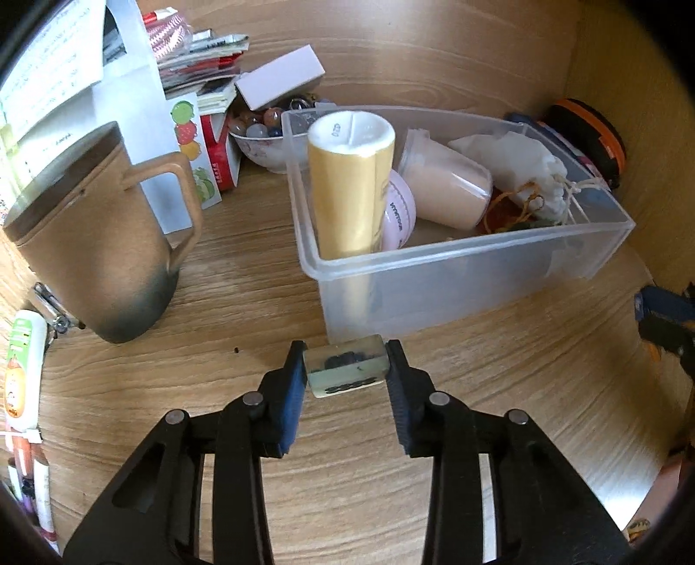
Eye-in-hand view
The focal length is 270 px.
Prompt: distance camera the white box @ [282, 76]
Response: Around 0.169m.

Prompt: Which sits closer to the camera, the beige jar @ [448, 187] or the pink round case @ [400, 213], in this frame?
Response: The pink round case.

Prompt: Quick one: the small pale translucent block @ [346, 367] or the tall yellow tube @ [350, 191], which is farther out from the camera?
Response: The small pale translucent block.

Prompt: How far is the white drawstring pouch @ [521, 174] from where the picture was taken?
Response: Around 0.153m.

Prompt: Taking 0.029m as the threshold, is the point at [383, 133] beyond it from the camera? (Y/N)
Response: Y.

Prompt: how far between the tall yellow tube @ [350, 191] and the point at [335, 230]
Response: Around 0.015m.

